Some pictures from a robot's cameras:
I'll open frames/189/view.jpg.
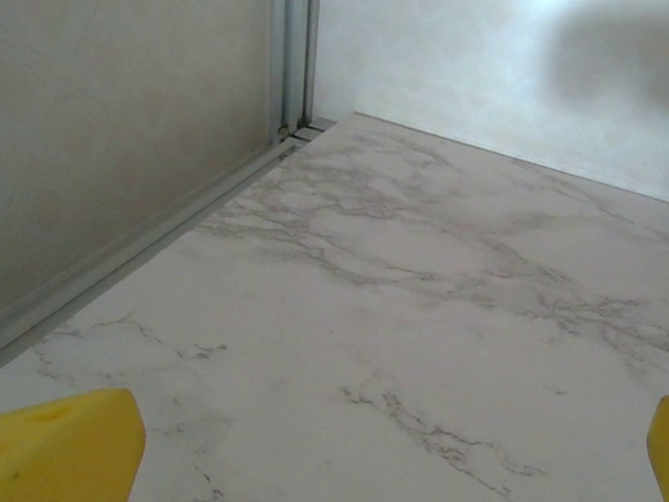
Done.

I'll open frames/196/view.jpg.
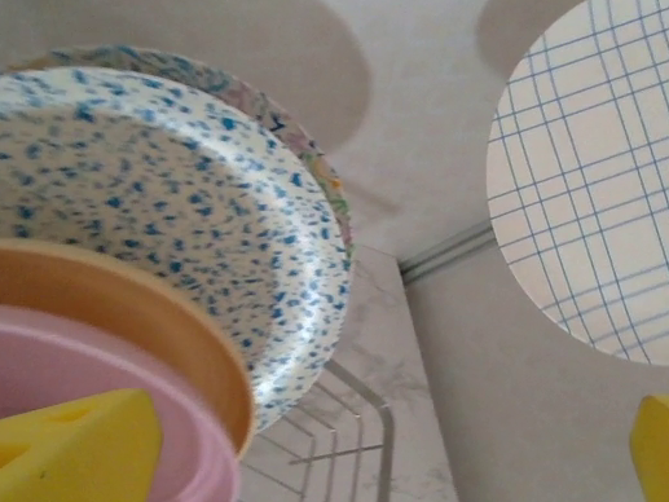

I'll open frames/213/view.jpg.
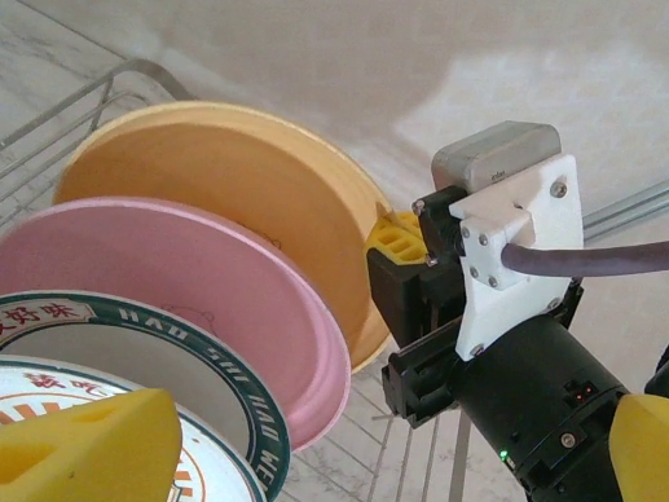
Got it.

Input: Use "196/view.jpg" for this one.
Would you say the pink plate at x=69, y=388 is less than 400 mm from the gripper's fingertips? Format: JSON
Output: {"answer": true}
